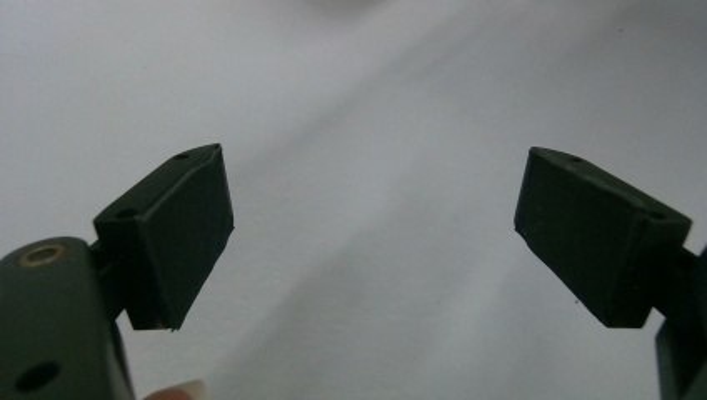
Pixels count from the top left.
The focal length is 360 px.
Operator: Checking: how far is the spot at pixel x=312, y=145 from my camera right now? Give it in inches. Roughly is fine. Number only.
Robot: 7
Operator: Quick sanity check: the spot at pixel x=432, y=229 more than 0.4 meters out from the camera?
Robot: no
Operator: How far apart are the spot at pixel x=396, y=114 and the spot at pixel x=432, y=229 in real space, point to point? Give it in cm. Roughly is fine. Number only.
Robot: 7
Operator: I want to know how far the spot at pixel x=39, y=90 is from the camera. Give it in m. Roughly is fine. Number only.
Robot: 0.20
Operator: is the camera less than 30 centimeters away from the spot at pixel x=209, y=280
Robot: yes
